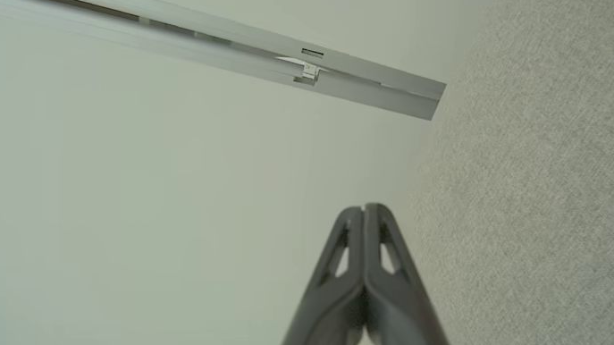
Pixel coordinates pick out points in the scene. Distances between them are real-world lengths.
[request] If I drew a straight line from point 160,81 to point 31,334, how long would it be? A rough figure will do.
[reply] 0.82 m
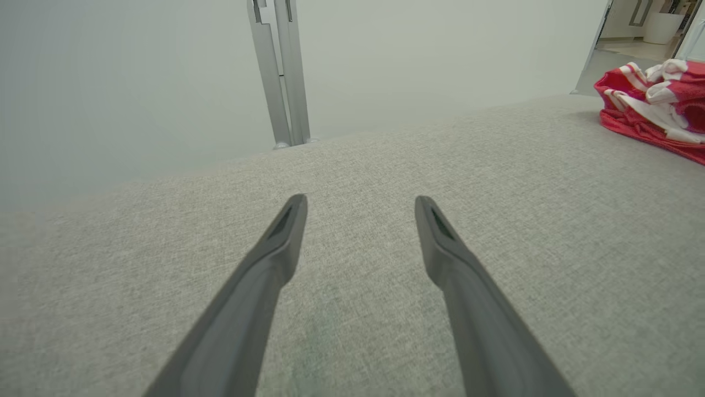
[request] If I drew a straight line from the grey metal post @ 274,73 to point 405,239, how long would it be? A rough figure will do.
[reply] 0.47 m
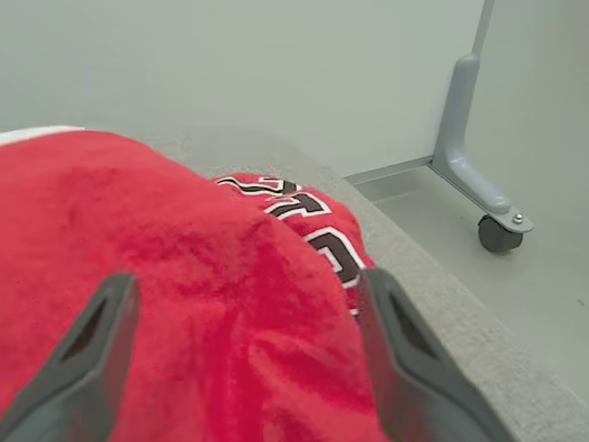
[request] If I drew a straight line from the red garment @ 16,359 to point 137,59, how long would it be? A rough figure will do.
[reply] 0.54 m
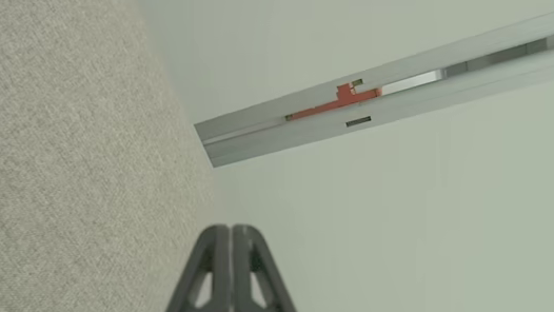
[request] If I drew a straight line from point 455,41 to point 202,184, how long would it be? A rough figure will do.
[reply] 0.44 m
